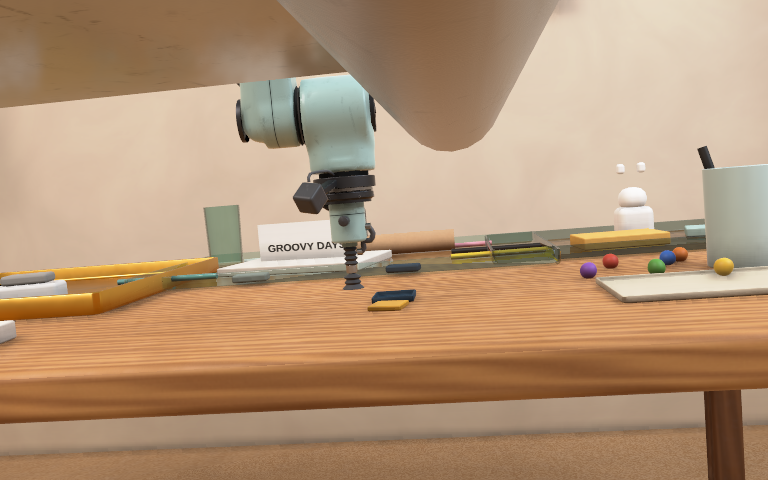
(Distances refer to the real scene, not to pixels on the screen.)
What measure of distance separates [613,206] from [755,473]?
35.53 inches

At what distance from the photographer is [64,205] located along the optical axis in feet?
8.321

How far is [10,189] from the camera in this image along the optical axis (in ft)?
8.382

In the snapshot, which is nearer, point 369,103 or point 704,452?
point 369,103

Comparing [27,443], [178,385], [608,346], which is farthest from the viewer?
[27,443]

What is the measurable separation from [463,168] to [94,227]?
136.4 centimetres

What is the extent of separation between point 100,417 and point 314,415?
1898mm

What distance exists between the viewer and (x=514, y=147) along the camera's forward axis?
2.339 m

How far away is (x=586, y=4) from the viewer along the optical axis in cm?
227.7

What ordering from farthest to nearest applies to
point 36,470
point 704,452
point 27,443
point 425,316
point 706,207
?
point 27,443 → point 36,470 → point 704,452 → point 706,207 → point 425,316

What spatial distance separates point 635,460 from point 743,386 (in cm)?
170.1

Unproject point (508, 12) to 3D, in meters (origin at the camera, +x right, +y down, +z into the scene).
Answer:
(0.015, -0.027, 0.083)

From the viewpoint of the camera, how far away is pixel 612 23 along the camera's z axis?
2273 mm

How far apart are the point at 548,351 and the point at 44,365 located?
1.518ft

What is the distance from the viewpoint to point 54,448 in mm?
2585

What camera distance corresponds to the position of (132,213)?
250.9cm

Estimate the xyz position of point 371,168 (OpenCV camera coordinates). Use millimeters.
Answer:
(-14, -79, 755)

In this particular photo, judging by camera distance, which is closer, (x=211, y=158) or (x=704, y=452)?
(x=704, y=452)

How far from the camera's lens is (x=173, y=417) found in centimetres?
252.2

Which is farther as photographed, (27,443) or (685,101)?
(27,443)

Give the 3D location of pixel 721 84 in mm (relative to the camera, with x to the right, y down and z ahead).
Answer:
(1105, -509, 2250)

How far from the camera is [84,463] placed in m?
2.457

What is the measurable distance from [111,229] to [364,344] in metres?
2.144
